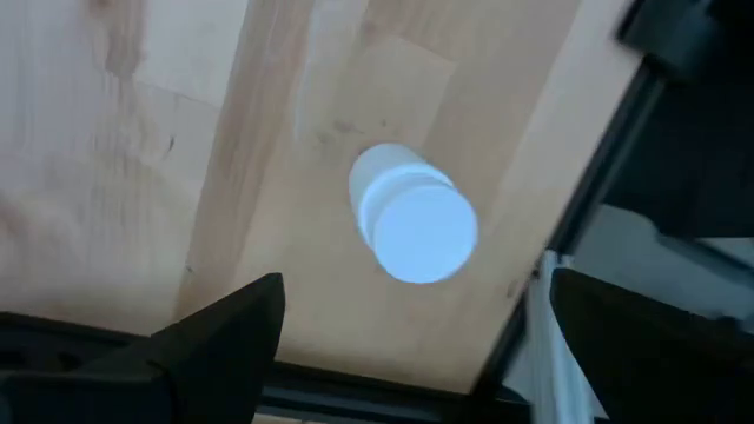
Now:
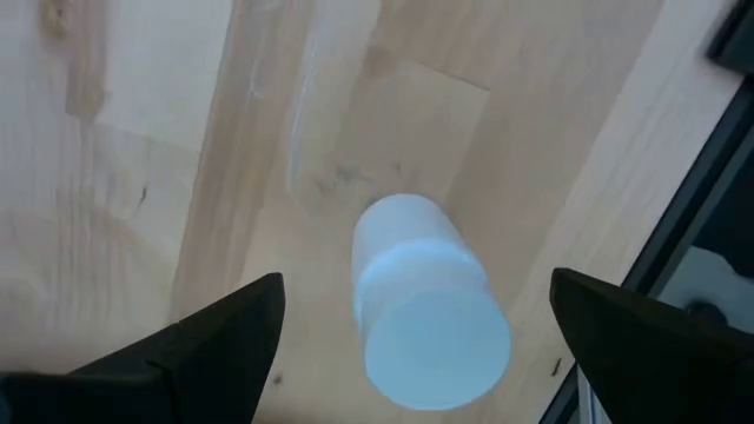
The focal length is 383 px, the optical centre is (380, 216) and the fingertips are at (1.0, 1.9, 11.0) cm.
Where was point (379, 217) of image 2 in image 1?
[371, 158]
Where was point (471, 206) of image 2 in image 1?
[442, 155]
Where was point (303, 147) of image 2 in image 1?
[308, 104]
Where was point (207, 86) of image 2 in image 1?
[230, 51]
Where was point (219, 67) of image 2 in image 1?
[240, 35]
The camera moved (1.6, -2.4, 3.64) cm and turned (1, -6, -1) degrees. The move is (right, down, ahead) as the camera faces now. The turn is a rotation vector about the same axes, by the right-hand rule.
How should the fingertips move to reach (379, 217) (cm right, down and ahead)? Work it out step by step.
In image 1: (371, 158)
Lens distortion: small
Without the rotation = (371, 158) rotated by (-1, 6, 1) degrees = (412, 165)
Parallax in y = 165 − 217 = -52 px
Pixels from centre = 165 − 216 = -51 px
Depth = (focal length × move down − pixels from centre × move ahead) / parallax = (383 × (-2.4) − (-51) × 3.64) / (-52) = (-919.2 − (-185.64)) / (-52) = -733.56 / (-52) = 14.1 cm
Right of the camera = (x − centre x) × depth / focal length = (379 − 380) × 14.1 / 383 = 0.0 cm
Down from the camera = (y − centre y) × depth / focal length = (217 − 216) × 14.1 / 383 = 0.0 cm
From the fingertips = (right, down, depth) − fingertips = (0.0, 0.0, 14.1) − (1.0, 1.9, 11.0) = (-1.0, -1.9, 3.1) cm
Between the fingers? no
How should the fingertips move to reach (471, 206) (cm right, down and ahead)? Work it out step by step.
In image 1: (442, 155)
Lens distortion: small
Without the rotation = (442, 155) rotated by (-1, 6, 1) degrees = (485, 162)
Parallax in y = 162 − 206 = -44 px
Pixels from centre = 162 − 216 = -54 px
Depth = (focal length × move down − pixels from centre × move ahead) / parallax = (383 × (-2.4) − (-54) × 3.64) / (-44) = (-919.2 − (-196.56)) / (-44) = -722.64 / (-44) = 16.4 cm
Right of the camera = (x − centre x) × depth / focal length = (471 − 380) × 16.4 / 383 = 3.9 cm
Down from the camera = (y − centre y) × depth / focal length = (206 − 216) × 16.4 / 383 = -0.4 cm
From the fingertips = (right, down, depth) − fingertips = (3.9, -0.4, 16.4) − (1.0, 1.9, 11.0) = (2.9, -2.3, 5.4) cm
Between the fingers? no
